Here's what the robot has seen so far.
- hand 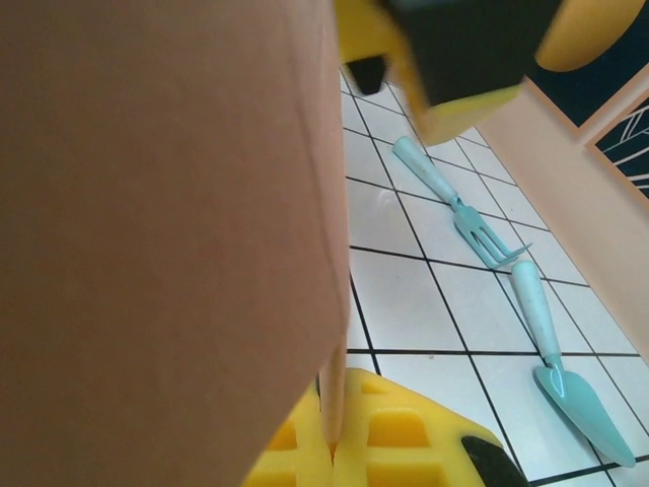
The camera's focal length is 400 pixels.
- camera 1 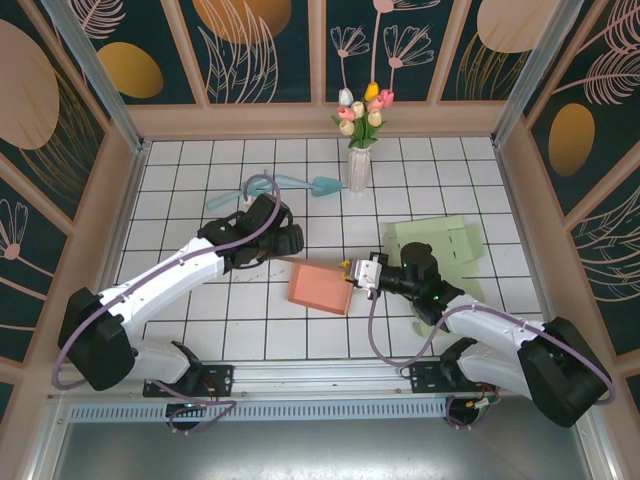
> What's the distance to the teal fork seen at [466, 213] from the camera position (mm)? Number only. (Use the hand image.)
483
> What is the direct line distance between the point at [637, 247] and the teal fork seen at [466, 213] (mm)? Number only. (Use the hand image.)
254
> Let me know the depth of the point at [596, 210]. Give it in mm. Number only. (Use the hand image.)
581
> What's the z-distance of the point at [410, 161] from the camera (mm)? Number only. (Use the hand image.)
501
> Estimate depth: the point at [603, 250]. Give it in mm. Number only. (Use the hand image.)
563
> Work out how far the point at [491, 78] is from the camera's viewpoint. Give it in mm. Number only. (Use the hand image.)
129
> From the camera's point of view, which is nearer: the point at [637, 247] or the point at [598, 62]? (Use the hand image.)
point at [637, 247]
